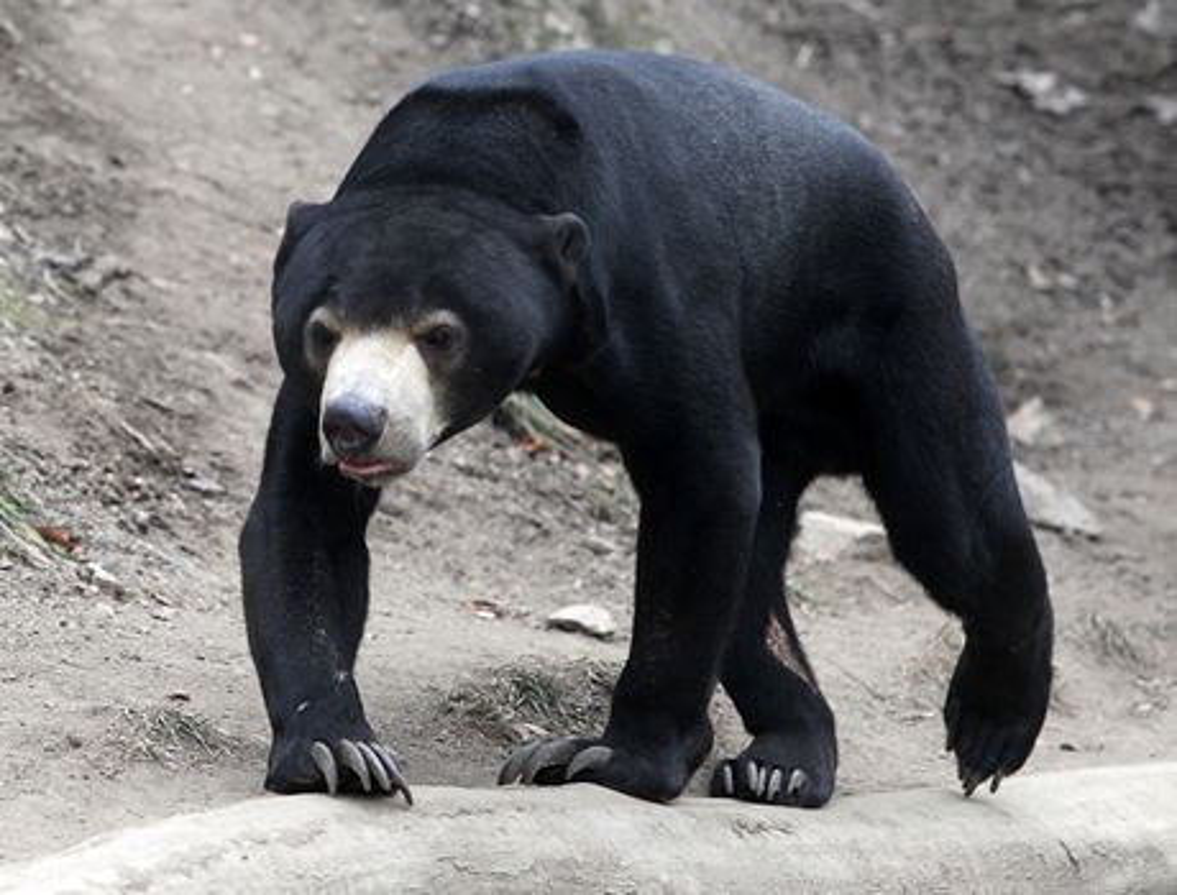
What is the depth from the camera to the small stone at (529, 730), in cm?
1368.7
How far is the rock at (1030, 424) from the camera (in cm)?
2267.2
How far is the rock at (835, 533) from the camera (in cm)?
1937.5
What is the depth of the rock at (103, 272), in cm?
1818.7
